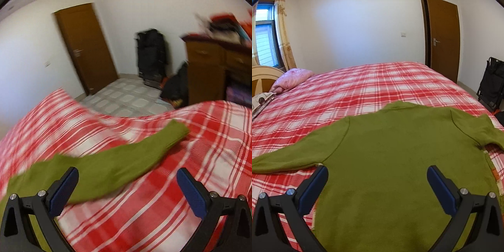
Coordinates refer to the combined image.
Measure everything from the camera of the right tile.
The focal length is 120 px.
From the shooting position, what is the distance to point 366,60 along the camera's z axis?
204.5cm

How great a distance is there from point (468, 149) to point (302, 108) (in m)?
0.721

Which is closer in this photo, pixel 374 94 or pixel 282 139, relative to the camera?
pixel 282 139

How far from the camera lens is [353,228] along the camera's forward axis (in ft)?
0.463

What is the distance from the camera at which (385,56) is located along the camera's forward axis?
79.30 inches

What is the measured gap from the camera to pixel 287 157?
0.882 ft

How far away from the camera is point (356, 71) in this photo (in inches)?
40.60

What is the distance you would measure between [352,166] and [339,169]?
0.029 meters

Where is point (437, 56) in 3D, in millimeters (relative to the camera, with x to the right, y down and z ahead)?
(1192, -1421, 1882)

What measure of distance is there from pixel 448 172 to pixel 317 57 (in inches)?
102.12

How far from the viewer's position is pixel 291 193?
59mm

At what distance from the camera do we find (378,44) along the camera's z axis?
1.863 metres

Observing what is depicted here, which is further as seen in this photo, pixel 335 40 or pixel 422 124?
pixel 335 40

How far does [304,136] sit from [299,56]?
2228 mm

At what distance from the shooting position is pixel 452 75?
2168 mm

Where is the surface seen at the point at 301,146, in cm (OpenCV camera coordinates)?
(-23.4, 6.0, 30.4)
